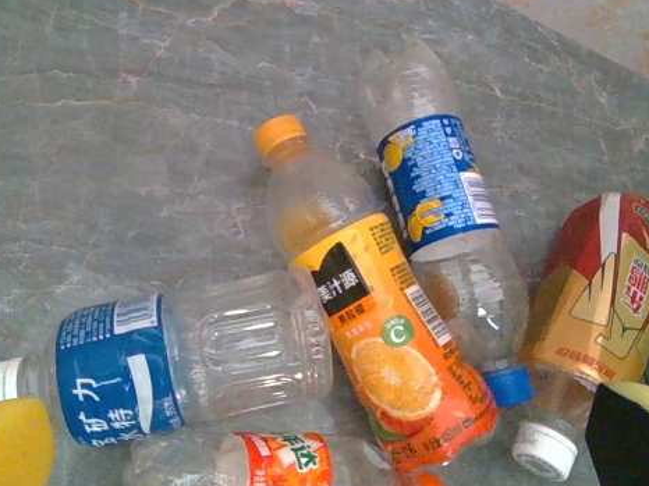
Suppose the robot is aiming for the blue-labelled bottle at (x=153, y=366) but is positioned above the orange-juice bottle at (x=386, y=340) by mistake. To fix this, should it move left or right? Answer: left
Measuring horizontal pixel position from the image's left edge, is the blue-labelled bottle at (x=153, y=366) nearer to that edge than the blue-capped bottle at (x=442, y=194)? Answer: yes
To push the orange-juice bottle at (x=386, y=340) toward the crushed red-and-gold bottle at (x=606, y=298), which side of the orange-juice bottle at (x=386, y=340) does my hand go on, right or left, from the camera's view? Answer: left
Pulling a string tight with the crushed red-and-gold bottle at (x=606, y=298) as the anchor and the blue-capped bottle at (x=442, y=194) as the far end, which way does it stretch in the image, left or right? Answer: left
